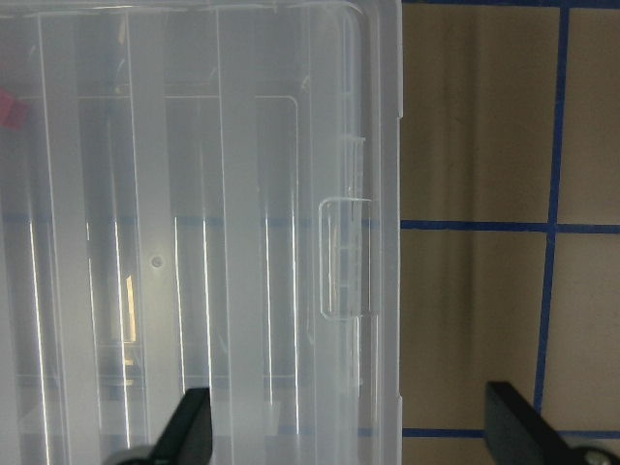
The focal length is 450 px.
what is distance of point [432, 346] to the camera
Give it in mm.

509

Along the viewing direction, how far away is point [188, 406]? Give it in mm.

132

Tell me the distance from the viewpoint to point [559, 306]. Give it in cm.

50.5

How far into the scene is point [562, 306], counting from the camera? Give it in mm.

505

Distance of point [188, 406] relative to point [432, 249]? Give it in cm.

40.5

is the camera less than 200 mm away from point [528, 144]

Nope

